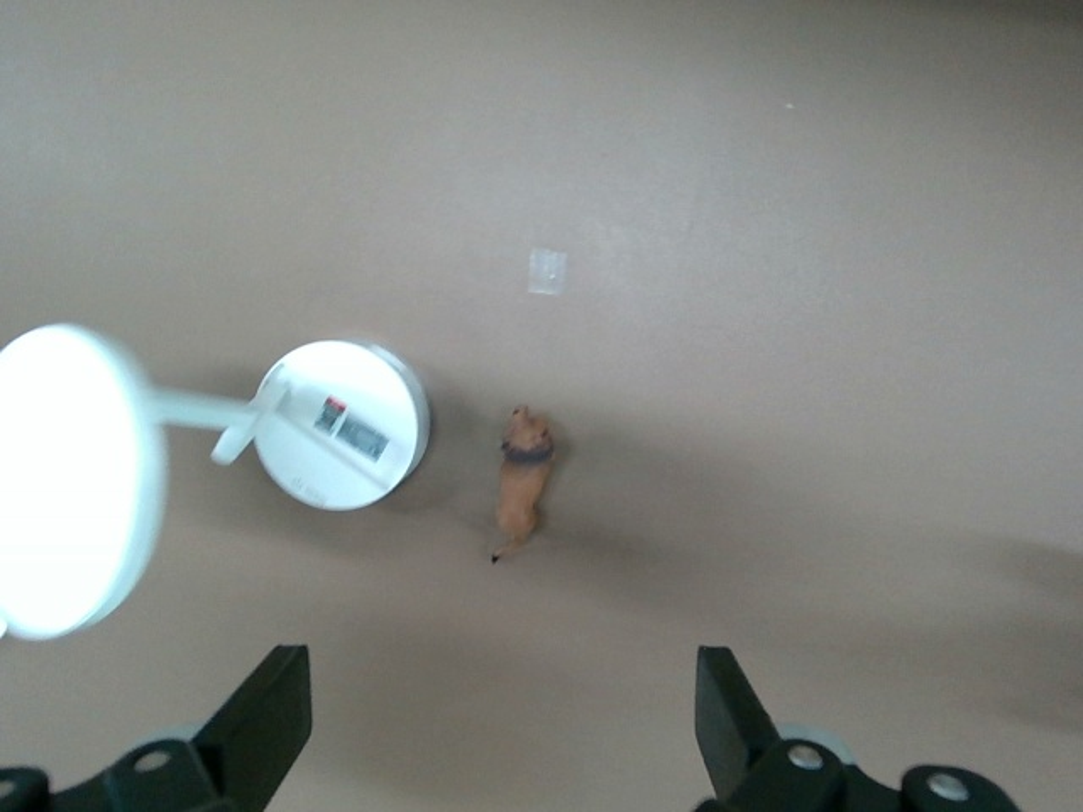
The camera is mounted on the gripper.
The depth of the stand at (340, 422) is 460 mm.
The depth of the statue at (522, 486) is 425 mm.
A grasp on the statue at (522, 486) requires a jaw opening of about 30 mm.
